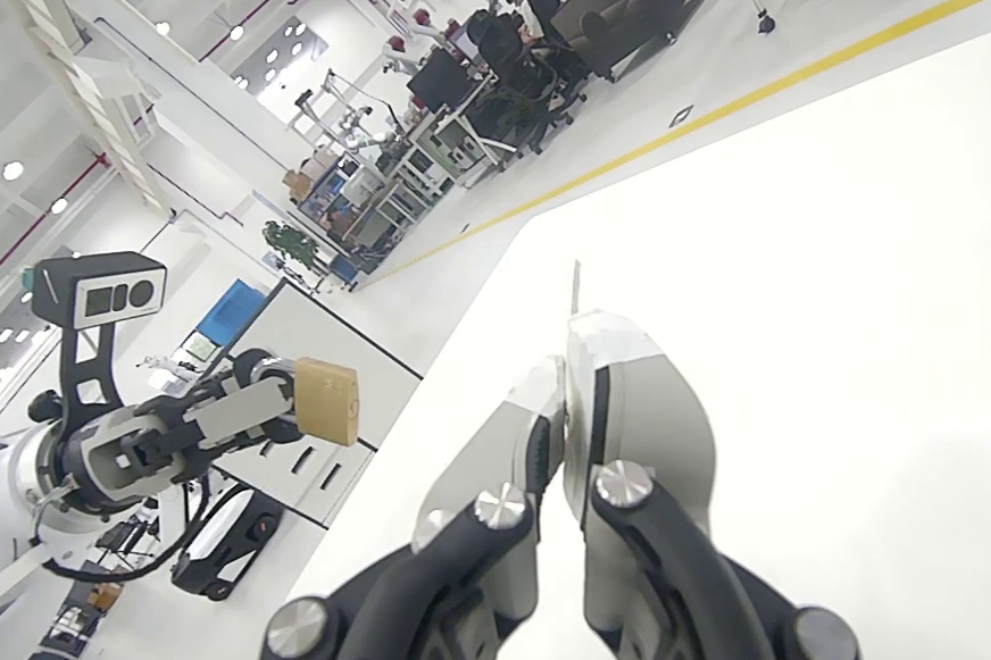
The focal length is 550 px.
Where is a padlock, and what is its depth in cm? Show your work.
Position in the image: (326, 401)
Endpoints: (326, 361), (326, 440)
Apparent span = 440 - 361 = 79 px
Physical span ≈ 4.2 cm
Depth = focal length × physical span / apparent span = 550 × 4.2 / 79 = 29.2 cm
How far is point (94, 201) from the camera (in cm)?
574.1
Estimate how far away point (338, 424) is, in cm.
28.9
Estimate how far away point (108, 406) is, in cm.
34.1
